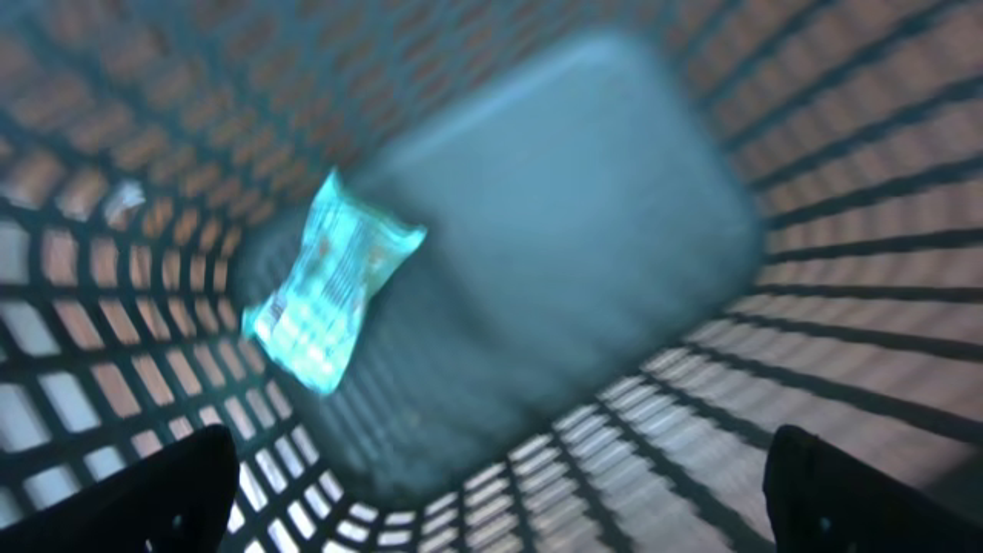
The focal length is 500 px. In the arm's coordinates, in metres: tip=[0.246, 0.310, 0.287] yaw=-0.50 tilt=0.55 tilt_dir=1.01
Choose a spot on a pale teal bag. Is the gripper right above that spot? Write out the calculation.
Pale teal bag: pixel (357, 245)
Where the gripper would land: (477, 357)
Gap right in the picture ≈ -0.081 m
Gap up in the picture ≈ 0.075 m
Picture right, in the arm's axes = (cos(yaw), sin(yaw)) = (cos(-0.50), sin(-0.50)) = (0.878, -0.479)
Picture up, in the arm's axes = (-sin(yaw), cos(yaw)) = (0.479, 0.878)
Move = gap right × picture right + gap up × picture up = -0.081 × (0.878, -0.479) + 0.075 × (0.479, 0.878) = (-0.035, 0.105) m
New position = tip + move = (0.246, 0.310) + (-0.035, 0.105) = (0.211, 0.415) m
Distance to move = √((-0.035)² + 0.105²) = 0.111 m
Lined up (within 0.02 m)? 0.111 ≥ 0.02, so no
